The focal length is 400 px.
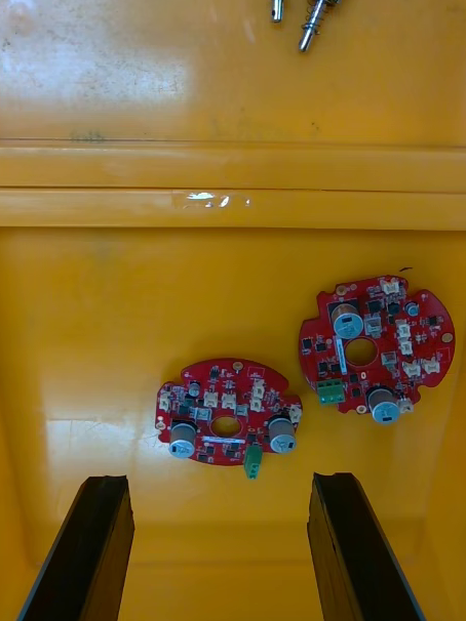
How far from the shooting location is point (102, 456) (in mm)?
280

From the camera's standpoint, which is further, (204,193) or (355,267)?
(355,267)

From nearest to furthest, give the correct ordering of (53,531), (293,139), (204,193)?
(204,193)
(293,139)
(53,531)

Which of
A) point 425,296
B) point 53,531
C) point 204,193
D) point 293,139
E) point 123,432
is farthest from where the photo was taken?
point 53,531

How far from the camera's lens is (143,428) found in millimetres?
272

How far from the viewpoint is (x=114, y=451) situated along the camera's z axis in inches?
10.95

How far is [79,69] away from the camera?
0.640 ft

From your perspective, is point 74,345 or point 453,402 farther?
point 453,402

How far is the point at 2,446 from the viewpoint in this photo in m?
0.27

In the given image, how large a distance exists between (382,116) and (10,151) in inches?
7.04

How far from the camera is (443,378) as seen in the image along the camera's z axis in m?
0.27

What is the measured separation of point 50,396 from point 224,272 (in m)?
0.14

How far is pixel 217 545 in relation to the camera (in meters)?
0.31

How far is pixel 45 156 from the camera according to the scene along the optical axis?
15.0 cm

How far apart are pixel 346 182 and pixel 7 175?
132 millimetres

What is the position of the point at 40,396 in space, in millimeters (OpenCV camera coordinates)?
(-125, 56, 260)

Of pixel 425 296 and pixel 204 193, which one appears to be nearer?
pixel 204 193

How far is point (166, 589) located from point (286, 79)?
35.0 centimetres

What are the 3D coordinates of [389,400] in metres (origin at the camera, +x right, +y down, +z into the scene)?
(0.094, 0.054, 0.246)

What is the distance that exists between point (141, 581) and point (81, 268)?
0.793 ft

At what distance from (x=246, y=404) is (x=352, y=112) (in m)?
0.18

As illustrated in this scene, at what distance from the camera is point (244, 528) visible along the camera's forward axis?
308 mm

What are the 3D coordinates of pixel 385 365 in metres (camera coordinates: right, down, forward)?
(0.093, 0.033, 0.250)
